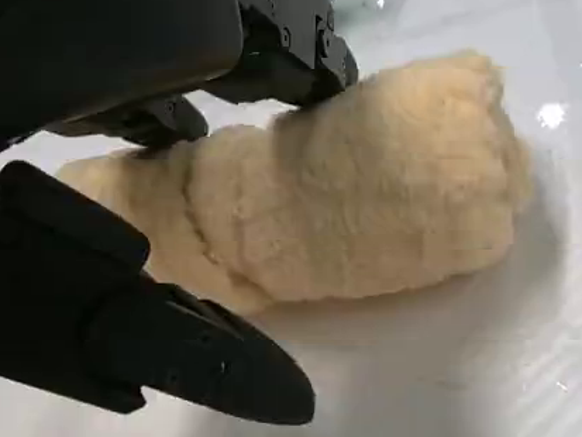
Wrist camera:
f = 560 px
The point at [429, 10]: how much farther than the point at [539, 222]?
(A) 3 in
(B) 5 in
(C) 2 in
(D) 1 in
Answer: (B) 5 in
Assess if the point at [323, 289] is at a larger distance from the camera than the point at [492, 183].
(A) No
(B) Yes
Answer: (B) Yes
Where along the depth axis is the point at [150, 361], counting from the camera?
(A) 4 in
(B) 6 in
(C) 14 in
(D) 9 in
Answer: (A) 4 in
Could you tell me how far apart the point at [539, 222] and the point at [323, 289] really are?
(A) 9 in
(B) 3 in
(C) 16 in
(D) 5 in
Answer: (B) 3 in
